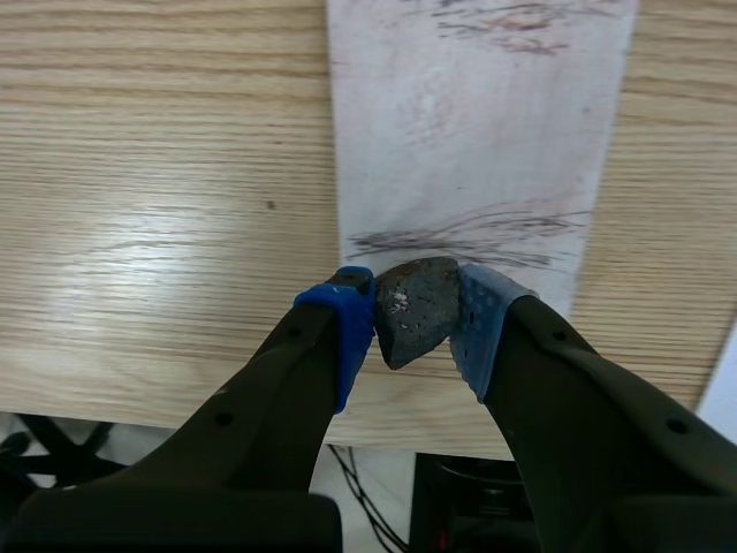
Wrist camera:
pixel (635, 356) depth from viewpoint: 14 cm
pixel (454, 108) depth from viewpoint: 10 cm
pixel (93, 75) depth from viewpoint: 12 cm
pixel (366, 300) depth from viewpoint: 13 cm
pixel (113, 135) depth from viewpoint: 13 cm
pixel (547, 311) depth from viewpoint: 10 cm
